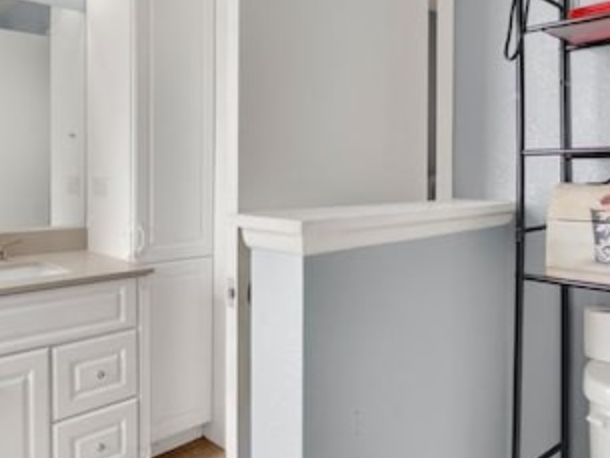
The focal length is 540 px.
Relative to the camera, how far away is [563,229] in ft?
3.57

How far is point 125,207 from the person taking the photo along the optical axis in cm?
213

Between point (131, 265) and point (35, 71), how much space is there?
951 mm

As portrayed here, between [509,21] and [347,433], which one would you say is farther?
[509,21]

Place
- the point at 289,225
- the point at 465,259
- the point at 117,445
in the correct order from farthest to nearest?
the point at 117,445 → the point at 465,259 → the point at 289,225

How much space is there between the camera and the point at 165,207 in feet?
7.18

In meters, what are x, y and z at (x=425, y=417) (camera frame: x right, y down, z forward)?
(0.23, 0.37, 1.15)

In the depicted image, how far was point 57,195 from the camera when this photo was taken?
225cm

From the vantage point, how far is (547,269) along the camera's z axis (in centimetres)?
111

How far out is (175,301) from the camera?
90.0 inches

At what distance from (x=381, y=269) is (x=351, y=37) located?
527mm

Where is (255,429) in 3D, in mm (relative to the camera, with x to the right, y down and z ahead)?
(-92, 339, 956)

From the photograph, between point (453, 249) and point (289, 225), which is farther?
point (453, 249)

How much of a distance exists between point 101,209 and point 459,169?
1.51 metres

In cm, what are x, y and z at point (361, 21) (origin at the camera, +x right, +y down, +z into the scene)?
(12, -47, 119)

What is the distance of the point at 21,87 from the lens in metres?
2.12

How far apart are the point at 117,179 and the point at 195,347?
81 centimetres

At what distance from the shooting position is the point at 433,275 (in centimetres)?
114

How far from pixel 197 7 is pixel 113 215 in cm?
96

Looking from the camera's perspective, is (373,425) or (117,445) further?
(117,445)

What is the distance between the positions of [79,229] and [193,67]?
0.88 metres

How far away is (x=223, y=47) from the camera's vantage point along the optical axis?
89.7 inches

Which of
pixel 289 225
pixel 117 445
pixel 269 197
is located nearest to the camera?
pixel 289 225
